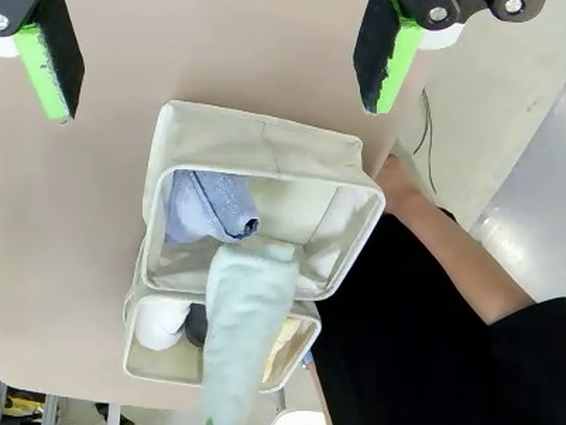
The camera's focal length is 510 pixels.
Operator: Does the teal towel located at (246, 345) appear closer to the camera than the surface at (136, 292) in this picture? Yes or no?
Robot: Yes.
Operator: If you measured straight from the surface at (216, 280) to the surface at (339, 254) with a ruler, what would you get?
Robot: My estimate is 25.6cm.
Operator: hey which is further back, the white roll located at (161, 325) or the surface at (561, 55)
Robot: The surface at (561, 55) is farther.
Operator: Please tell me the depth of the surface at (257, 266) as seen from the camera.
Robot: The camera is 51.8cm from the surface at (257, 266).
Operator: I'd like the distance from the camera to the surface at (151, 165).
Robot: I'd say 67.3cm.
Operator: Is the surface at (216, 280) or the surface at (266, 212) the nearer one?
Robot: The surface at (216, 280) is closest.
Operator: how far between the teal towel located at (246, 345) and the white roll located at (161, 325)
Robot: Approximately 32.1cm.
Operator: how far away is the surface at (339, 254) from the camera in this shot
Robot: 73.6cm, roughly.
